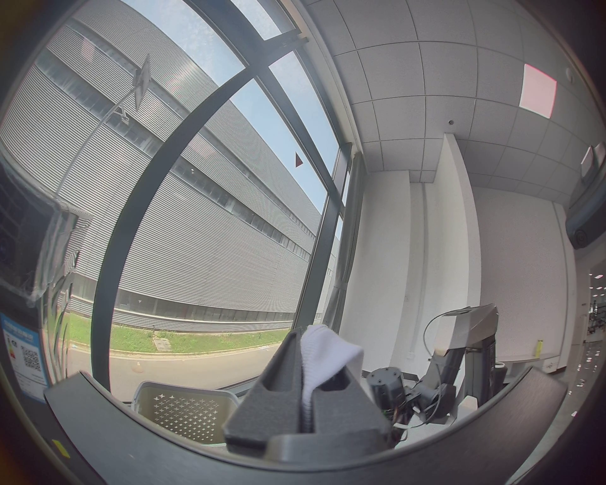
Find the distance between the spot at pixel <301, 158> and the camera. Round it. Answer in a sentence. The spot at pixel <301, 158> sits 136 centimeters from the camera.
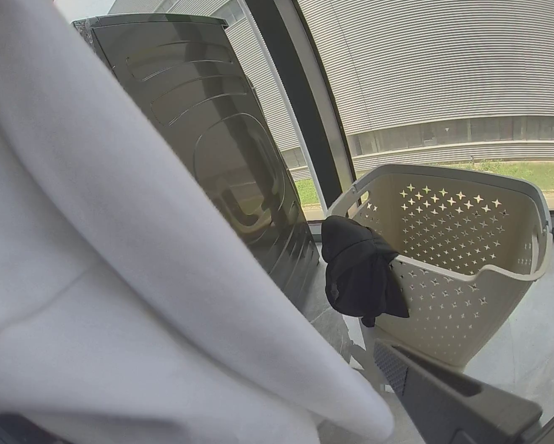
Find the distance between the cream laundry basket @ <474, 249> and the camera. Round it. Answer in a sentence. The cream laundry basket @ <474, 249> sits 41 centimeters from the camera.
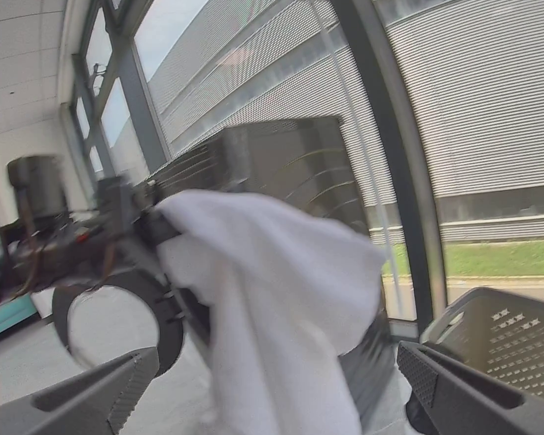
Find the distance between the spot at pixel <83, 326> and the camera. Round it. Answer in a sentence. The spot at pixel <83, 326> sits 67 centimeters from the camera.
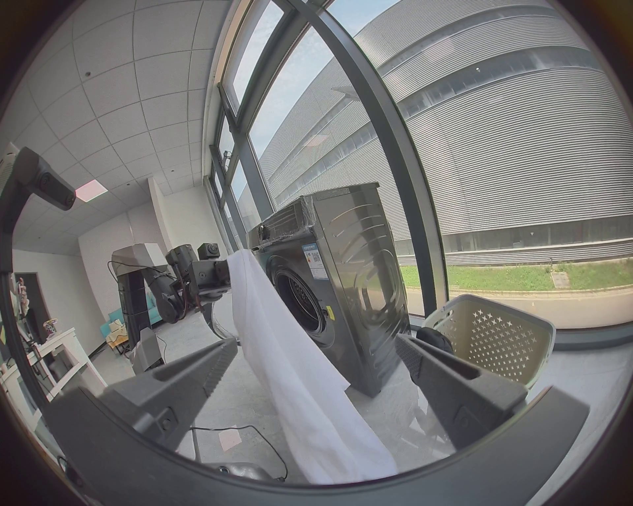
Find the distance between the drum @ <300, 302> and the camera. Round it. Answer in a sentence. The drum @ <300, 302> sits 89 centimeters from the camera.
